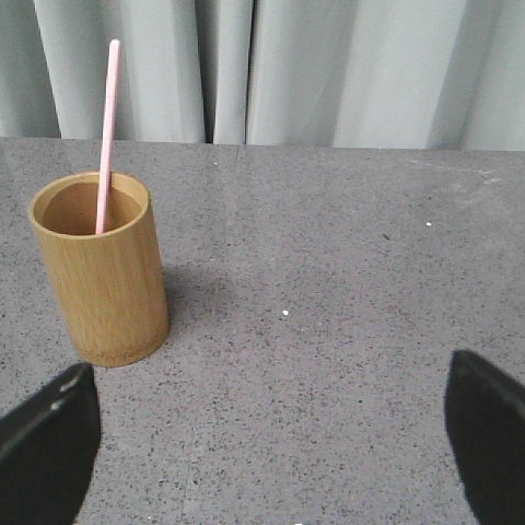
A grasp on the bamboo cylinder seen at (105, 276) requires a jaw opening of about 73 millimetres.
